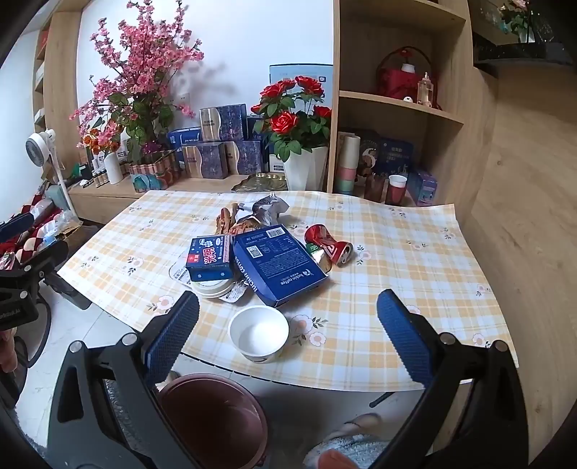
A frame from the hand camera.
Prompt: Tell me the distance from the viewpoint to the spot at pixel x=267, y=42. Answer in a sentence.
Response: The spot at pixel x=267, y=42 lies at roughly 0.726 metres from the camera.

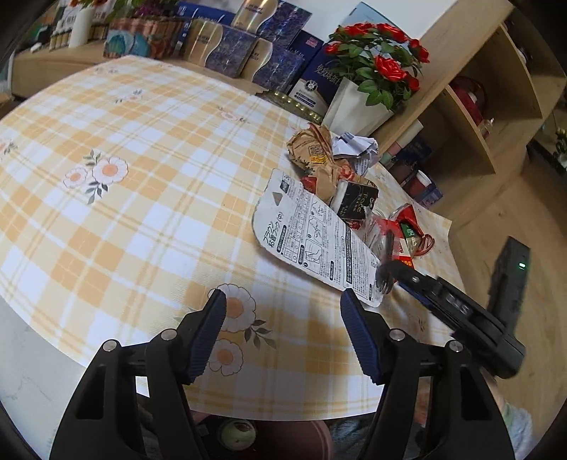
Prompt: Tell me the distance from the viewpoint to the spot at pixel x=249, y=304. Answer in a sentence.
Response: The spot at pixel x=249, y=304 lies at roughly 0.163 metres from the camera.

